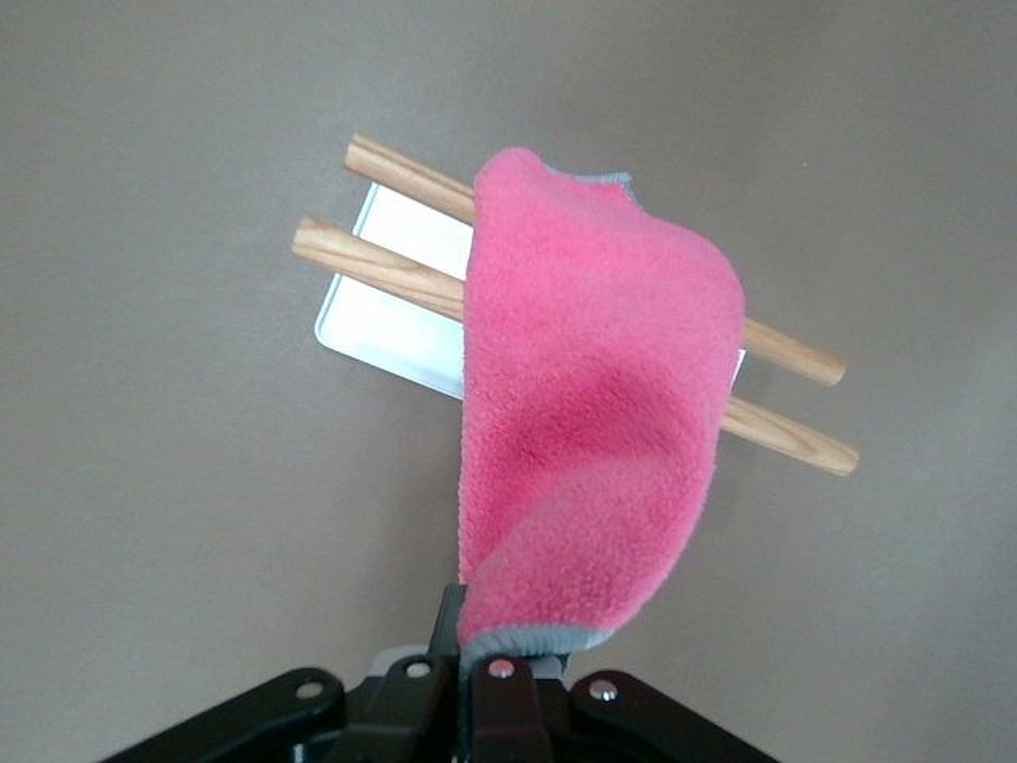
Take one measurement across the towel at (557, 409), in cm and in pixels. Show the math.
Real span ≈ 6.9 cm
Opposite edges: (465, 407), (722, 414)
Span in the image = sqrt((722 - 465)^2 + (414 - 407)^2) = 257 px
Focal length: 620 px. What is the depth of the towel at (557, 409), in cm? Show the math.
Depth = focal length * real span / span in the image = 620 * 6.9 / 257 = 16.6 cm
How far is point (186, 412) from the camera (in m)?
0.328
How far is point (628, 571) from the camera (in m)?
0.134
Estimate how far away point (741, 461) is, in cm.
39.1
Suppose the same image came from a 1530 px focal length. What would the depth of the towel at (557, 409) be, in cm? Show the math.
Depth = focal length * real span / span in the image = 1530 * 6.9 / 257 = 41.1 cm
